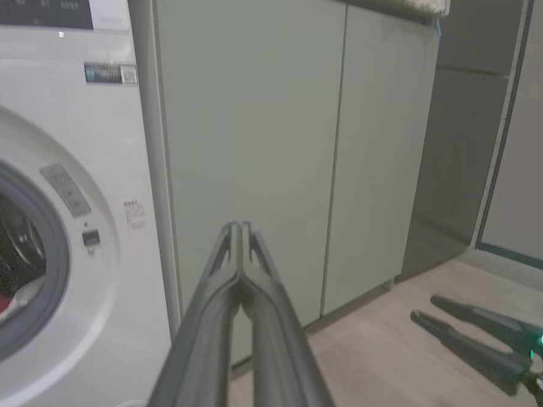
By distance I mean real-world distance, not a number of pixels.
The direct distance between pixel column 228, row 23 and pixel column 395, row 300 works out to 1.16 meters.
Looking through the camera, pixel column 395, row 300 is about 1.22 meters away.
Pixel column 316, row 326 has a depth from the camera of 0.86 meters.
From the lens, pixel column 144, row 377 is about 0.53 meters away.
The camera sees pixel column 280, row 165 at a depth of 0.62 meters.
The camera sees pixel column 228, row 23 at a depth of 0.48 meters.
